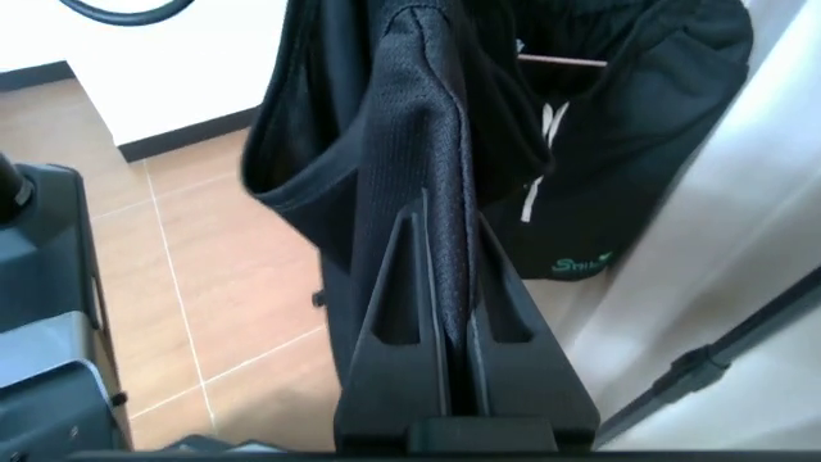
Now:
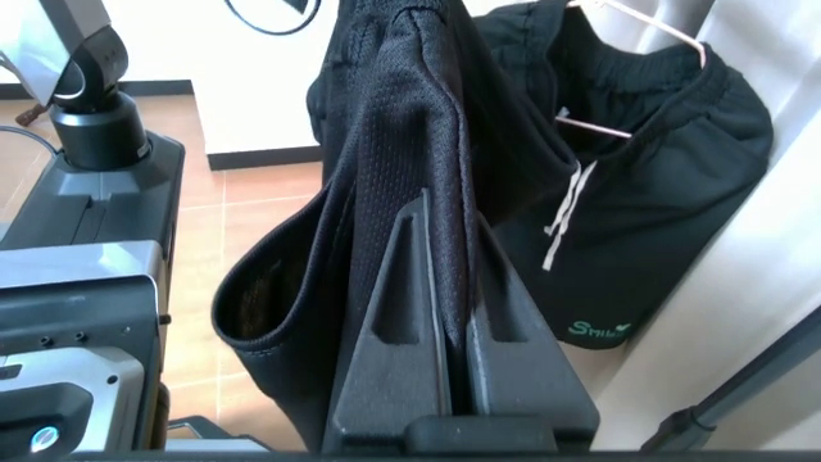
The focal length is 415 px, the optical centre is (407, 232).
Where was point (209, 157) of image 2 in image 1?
[121, 148]
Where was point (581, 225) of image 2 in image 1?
[557, 168]
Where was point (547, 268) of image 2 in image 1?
[526, 220]
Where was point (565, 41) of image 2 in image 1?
out of view
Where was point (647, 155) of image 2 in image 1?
[619, 84]
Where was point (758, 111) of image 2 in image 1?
[738, 13]
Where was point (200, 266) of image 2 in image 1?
[147, 272]
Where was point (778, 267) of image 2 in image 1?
[759, 176]
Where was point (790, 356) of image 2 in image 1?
[814, 294]
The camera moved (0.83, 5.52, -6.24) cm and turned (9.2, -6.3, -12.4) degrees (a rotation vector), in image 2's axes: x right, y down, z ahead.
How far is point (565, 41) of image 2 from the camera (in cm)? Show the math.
In image 1: out of view, so can't triangulate
Depth by eye: about 43.7 cm
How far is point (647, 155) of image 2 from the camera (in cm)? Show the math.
In image 1: (619, 84)
Lens distortion: small
Corrected for the turn = (619, 84) rotated by (-9.2, 6.3, 12.4) degrees = (692, 202)
Parallax in y = 202 - 155 = 47 px
Pixels from centre = 202 - 232 = -30 px
Depth = (focal length * move down - pixels from centre * move ahead) / parallax = (415 * 5.52 - (-30) * (-6.24)) / 47 = (2290.8 - 187.2) / 47 = 2103.6 / 47 = 44.8 cm
